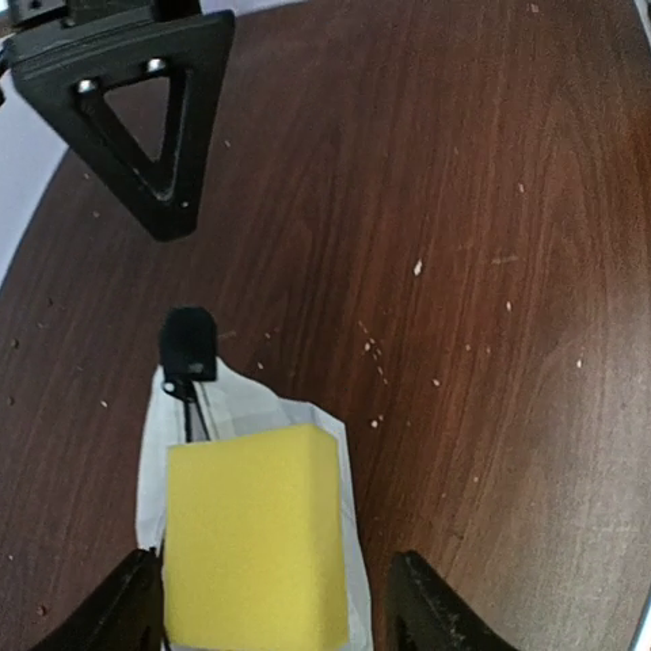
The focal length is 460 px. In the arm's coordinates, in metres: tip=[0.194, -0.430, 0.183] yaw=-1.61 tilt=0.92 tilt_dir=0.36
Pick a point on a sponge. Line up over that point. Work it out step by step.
Sponge: pixel (252, 539)
Where the gripper would land: (411, 539)
Error right in the image ≈ -0.037 m
Error up in the image ≈ 0.007 m
Image right, in the arm's axes = (cos(yaw), sin(yaw)) = (cos(-1.61), sin(-1.61)) = (-0.039, -0.999)
Image up, in the arm's axes = (-sin(yaw), cos(yaw)) = (0.999, -0.039)
Move = error right × image right + error up × image up = -0.037 × (-0.039, -0.999) + 0.007 × (0.999, -0.039) = (0.008, 0.037) m
Goal = tip + move = (0.194, -0.430) + (0.008, 0.037) = (0.202, -0.393) m
Length of the move = √(0.008² + 0.037²) = 0.038 m
Lined up already (within 0.02 m)? 0.038 ≥ 0.02, so no
